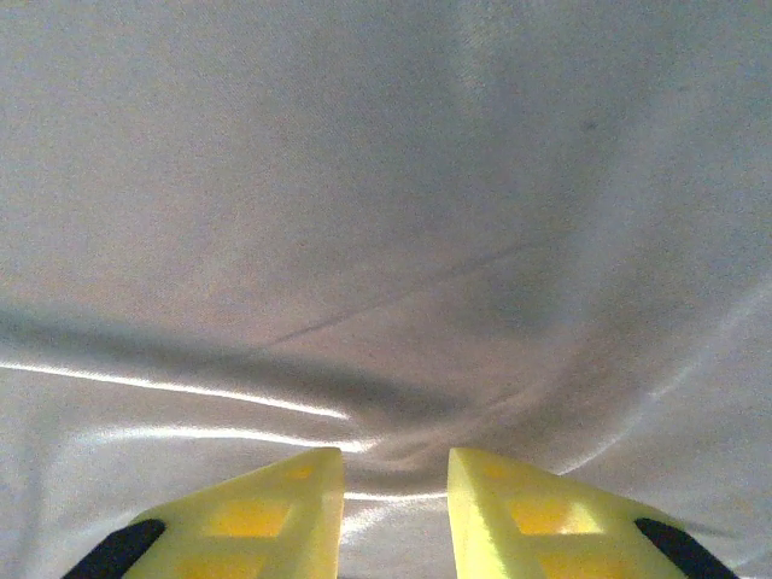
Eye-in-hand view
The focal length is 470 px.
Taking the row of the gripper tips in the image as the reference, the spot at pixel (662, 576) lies below it.
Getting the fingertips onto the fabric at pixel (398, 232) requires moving 0.1 centimetres right, 3.8 centimetres up and 3.1 centimetres forward.
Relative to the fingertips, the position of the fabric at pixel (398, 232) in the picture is higher.
